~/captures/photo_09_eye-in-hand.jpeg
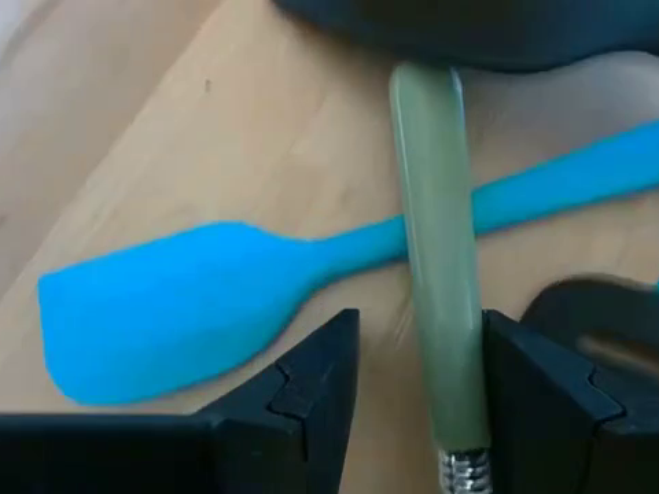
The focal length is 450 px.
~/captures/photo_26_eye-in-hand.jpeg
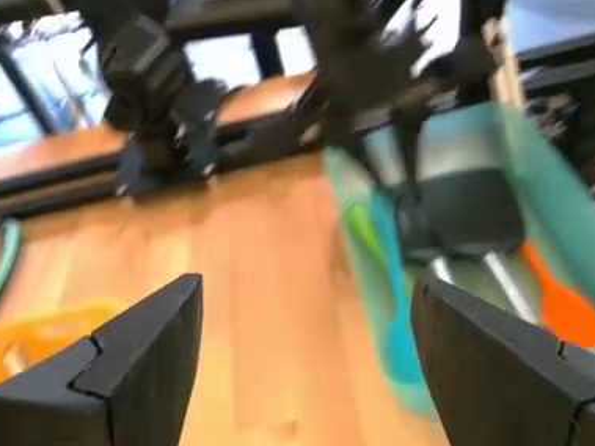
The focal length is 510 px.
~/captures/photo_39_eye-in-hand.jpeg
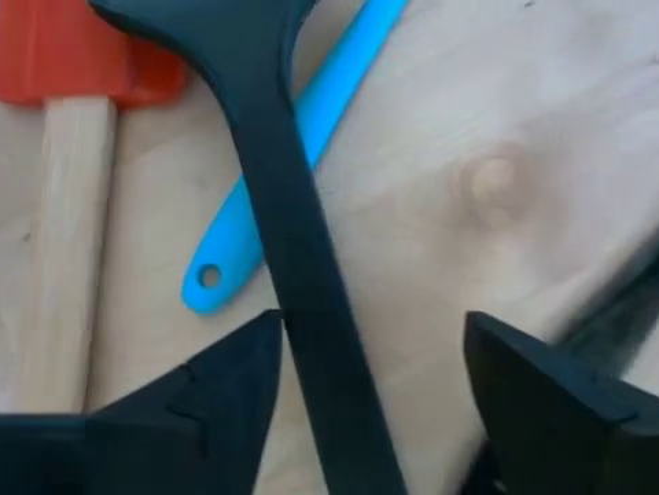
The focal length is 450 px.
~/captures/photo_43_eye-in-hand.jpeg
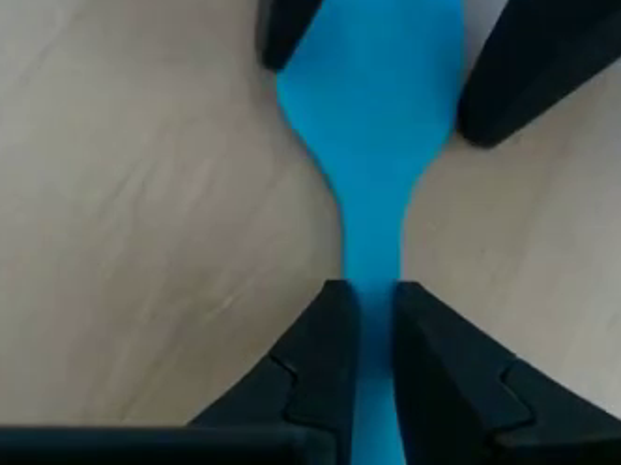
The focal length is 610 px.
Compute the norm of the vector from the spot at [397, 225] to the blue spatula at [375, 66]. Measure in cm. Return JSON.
{"value_cm": 3.1}

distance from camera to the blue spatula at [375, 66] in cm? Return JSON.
{"value_cm": 11.4}

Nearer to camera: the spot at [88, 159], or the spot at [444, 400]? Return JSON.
{"value": "spot at [444, 400]"}

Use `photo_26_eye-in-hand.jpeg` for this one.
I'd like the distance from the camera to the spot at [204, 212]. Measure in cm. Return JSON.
{"value_cm": 56.7}

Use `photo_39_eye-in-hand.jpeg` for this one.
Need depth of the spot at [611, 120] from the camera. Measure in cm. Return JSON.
{"value_cm": 13.5}

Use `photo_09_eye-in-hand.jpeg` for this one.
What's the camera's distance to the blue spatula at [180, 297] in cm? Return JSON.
{"value_cm": 12.0}

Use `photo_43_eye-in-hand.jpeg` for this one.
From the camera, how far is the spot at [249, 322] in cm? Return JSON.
{"value_cm": 10.2}

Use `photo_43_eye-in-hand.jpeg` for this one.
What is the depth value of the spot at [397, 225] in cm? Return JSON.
{"value_cm": 11.1}

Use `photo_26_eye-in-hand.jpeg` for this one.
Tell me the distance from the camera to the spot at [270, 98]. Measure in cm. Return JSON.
{"value_cm": 66.7}

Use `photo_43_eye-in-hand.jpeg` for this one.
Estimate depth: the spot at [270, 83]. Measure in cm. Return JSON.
{"value_cm": 10.7}

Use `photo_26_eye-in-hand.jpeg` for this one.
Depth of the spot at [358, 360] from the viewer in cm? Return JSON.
{"value_cm": 41.9}

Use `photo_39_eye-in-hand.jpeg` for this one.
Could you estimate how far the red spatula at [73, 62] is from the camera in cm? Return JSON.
{"value_cm": 13.8}

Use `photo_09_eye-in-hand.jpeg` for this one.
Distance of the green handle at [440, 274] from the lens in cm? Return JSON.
{"value_cm": 10.0}

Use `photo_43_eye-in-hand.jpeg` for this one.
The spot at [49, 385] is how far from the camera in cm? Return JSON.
{"value_cm": 9.2}

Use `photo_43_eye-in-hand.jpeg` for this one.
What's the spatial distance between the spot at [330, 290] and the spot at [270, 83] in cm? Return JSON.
{"value_cm": 3.8}

